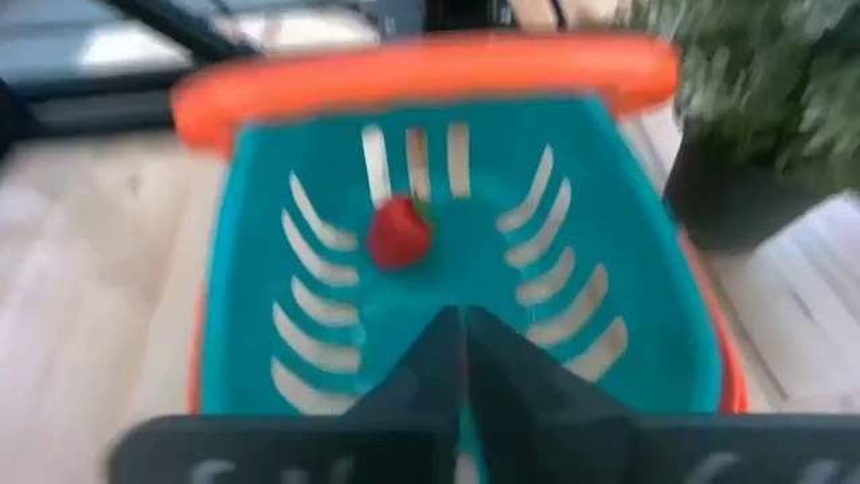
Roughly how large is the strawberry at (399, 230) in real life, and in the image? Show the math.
Actual size ≈ 4.3 cm
Edge pixels: (399, 195), (399, 268)
Size in pixels = 268 - 195 = 73 px
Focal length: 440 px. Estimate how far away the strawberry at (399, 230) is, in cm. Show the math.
Depth = focal length · actual size / size in pixels = 440 · 4.3 / 73 = 25.9 cm
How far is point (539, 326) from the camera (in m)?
0.236
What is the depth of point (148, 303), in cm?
26.2
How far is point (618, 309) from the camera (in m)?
0.184
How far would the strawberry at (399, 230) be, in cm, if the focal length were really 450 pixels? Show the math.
Depth = focal length · actual size / size in pixels = 450 · 4.3 / 73 = 26.5 cm
